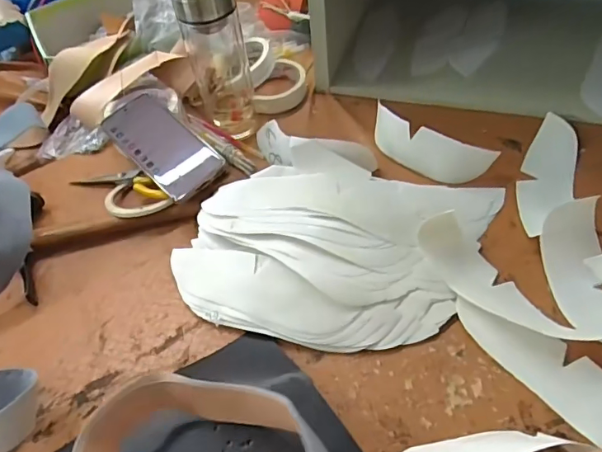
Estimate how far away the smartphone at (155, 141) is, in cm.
57.3
